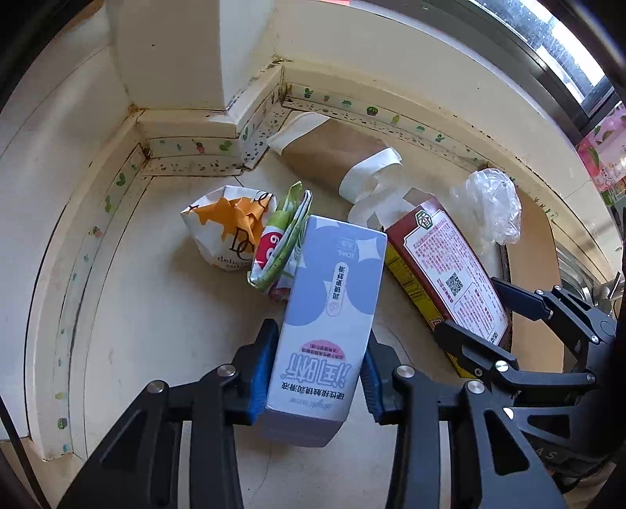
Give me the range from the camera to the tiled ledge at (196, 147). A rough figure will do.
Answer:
The tiled ledge at (196, 147) has a depth from the camera of 0.15m.
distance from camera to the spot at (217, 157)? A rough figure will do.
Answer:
Along the camera's viewing axis, the spot at (217, 157) is 0.15m out.
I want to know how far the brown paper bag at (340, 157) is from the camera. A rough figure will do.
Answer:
From the viewpoint of this photo, the brown paper bag at (340, 157) is 0.14m away.
